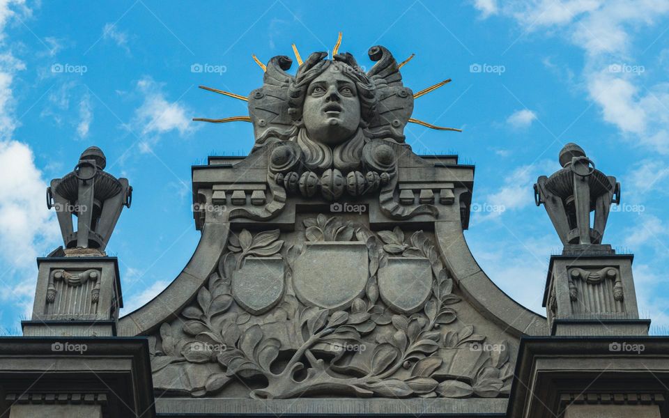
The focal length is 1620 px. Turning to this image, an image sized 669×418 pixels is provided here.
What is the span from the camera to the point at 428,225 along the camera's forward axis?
20.3 metres

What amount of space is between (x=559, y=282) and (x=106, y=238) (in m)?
5.47

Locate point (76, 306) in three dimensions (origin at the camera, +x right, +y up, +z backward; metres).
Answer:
(-2.99, -1.13, -18.72)

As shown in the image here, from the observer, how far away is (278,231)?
20.2 m

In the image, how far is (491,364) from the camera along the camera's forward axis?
746 inches

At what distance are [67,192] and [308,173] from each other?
3.00 meters

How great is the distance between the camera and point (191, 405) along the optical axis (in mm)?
18562

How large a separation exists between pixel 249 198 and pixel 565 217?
3953 millimetres

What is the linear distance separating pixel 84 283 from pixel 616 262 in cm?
622

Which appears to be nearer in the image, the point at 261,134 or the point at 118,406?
the point at 118,406

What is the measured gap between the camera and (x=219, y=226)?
20.2 meters

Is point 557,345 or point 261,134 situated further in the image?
point 261,134

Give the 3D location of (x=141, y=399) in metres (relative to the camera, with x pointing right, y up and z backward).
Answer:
(-2.14, -2.11, -17.88)

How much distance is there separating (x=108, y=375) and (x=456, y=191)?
5.37m

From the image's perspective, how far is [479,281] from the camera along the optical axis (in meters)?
19.7

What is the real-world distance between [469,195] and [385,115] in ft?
5.39

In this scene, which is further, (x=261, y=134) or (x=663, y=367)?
(x=261, y=134)

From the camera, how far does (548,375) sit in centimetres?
1741

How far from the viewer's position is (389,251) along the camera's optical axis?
20.0 metres

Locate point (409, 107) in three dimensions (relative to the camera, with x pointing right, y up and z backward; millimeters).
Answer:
(991, 1341, -21375)

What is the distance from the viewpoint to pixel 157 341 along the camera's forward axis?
63.2ft
